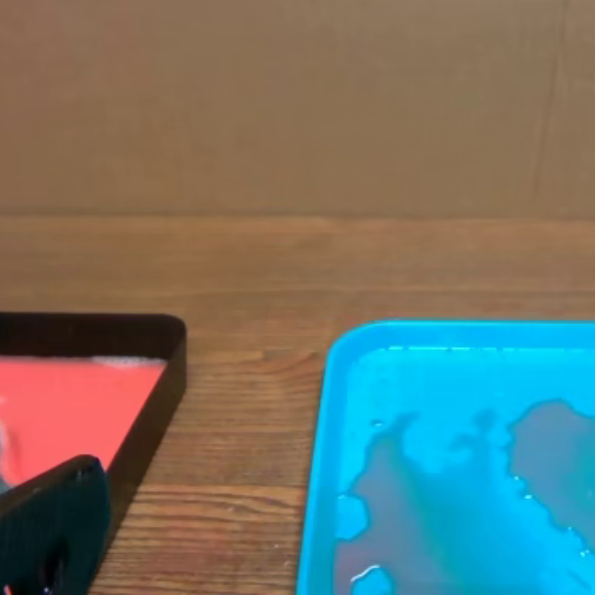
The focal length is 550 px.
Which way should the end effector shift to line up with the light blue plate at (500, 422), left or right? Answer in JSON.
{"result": "right"}

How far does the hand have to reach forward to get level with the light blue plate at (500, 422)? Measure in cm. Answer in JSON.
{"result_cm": 19.5}

